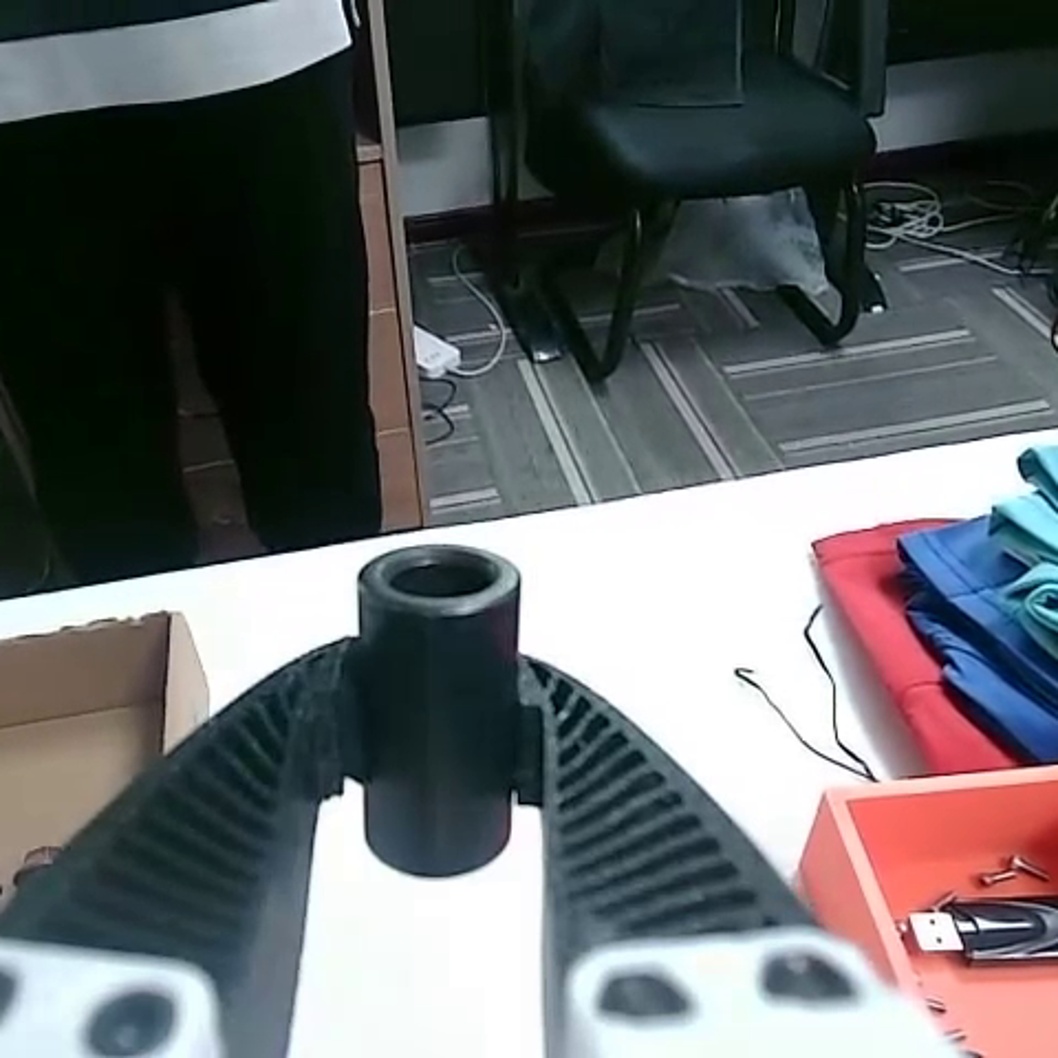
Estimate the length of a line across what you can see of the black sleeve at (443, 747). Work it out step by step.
Physical size ≈ 4.8 cm
Opposite edges: (443, 545), (443, 878)
Size in pixels = 878 − 545 = 333 px
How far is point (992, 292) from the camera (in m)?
1.732
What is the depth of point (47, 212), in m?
0.767
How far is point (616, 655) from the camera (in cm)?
41.9
